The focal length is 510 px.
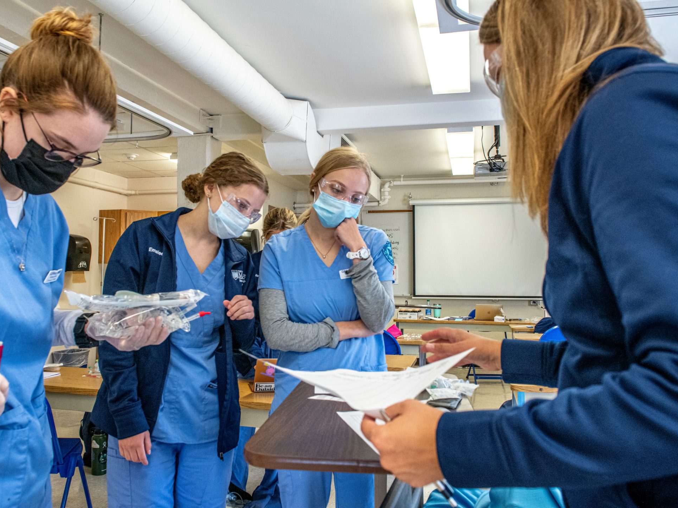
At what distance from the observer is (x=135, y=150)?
21.6ft

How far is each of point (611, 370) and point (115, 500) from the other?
1.62m

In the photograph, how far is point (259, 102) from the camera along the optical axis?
172 inches

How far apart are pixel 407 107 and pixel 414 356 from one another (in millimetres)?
2878

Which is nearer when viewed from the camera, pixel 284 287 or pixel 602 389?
pixel 602 389

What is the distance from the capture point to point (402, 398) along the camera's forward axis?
2.17ft

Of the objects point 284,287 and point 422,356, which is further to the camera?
point 422,356

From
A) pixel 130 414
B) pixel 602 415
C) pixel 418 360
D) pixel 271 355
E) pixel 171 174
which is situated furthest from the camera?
pixel 171 174

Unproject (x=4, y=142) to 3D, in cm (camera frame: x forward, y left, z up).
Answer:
(100, 68, 23)

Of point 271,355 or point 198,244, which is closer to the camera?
point 198,244

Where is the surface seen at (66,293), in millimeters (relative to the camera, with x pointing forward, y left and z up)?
(1107, 608, -88)

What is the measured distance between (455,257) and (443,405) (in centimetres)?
804

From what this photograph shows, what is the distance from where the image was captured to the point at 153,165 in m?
7.55

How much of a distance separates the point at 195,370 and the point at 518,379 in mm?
1109

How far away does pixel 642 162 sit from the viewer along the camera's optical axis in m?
0.55

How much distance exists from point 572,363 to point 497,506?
717 millimetres

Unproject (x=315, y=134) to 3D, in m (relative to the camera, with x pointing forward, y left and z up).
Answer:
(5.67, 0.27, 1.32)

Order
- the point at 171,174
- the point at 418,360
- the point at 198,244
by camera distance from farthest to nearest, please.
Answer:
the point at 171,174 → the point at 418,360 → the point at 198,244

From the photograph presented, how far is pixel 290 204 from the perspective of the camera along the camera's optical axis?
9966 millimetres

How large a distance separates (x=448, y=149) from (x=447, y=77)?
2.70 metres

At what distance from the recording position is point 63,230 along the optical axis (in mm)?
1272

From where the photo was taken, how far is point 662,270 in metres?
0.52

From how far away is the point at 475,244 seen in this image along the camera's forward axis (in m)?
9.05
